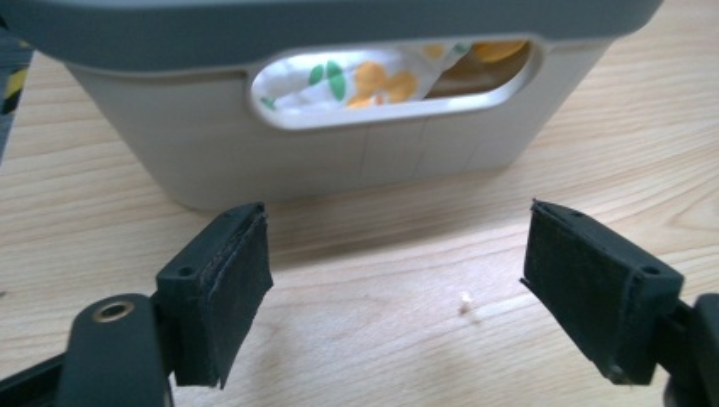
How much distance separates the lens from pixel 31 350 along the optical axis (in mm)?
118

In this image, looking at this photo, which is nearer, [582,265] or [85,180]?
[582,265]

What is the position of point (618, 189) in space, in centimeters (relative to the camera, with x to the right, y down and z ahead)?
(12.7, -0.7, 17.8)

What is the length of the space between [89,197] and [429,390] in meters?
0.151

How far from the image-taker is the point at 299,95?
134 millimetres

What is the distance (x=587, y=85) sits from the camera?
0.222 metres

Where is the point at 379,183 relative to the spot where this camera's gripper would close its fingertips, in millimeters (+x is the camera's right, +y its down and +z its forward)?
(-2, -15, 44)

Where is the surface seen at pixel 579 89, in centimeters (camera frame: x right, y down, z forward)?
(13.3, -6.8, 21.9)

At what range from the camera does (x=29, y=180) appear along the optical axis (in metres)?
0.150

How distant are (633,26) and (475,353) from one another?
0.377ft

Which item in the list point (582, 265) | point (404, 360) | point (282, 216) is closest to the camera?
point (582, 265)

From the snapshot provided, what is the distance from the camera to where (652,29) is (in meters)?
0.268

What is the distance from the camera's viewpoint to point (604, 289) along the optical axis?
72 mm

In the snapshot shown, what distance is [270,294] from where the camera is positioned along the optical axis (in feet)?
0.443

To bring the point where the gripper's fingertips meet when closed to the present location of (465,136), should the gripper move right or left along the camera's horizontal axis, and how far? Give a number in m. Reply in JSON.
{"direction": "right", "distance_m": 0.030}

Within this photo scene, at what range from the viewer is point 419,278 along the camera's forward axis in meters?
0.143

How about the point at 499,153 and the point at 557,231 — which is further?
the point at 499,153

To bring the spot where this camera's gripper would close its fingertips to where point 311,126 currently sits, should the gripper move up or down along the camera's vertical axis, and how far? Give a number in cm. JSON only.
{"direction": "up", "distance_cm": 2.9}

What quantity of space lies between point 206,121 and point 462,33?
0.236 feet

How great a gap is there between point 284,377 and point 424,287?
0.060m

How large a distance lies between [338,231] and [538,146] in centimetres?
11.5

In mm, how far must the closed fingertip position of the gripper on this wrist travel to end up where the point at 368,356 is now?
49

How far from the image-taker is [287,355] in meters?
0.124

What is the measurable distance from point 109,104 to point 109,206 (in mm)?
69

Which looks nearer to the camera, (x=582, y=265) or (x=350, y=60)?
(x=582, y=265)

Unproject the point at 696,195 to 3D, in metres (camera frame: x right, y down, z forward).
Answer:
(0.167, -0.003, 0.180)

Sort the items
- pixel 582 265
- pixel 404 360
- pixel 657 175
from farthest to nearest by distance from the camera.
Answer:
1. pixel 657 175
2. pixel 404 360
3. pixel 582 265
